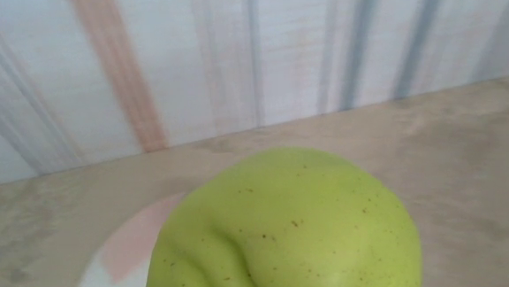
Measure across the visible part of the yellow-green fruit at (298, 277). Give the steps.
Real size ≈ 6.5 cm
Edge pixels: (148, 277), (421, 277)
Size in pixels = 421 - 148 = 273 px
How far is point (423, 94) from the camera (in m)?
0.512
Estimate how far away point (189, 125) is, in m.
0.431
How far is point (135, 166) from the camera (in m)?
0.431
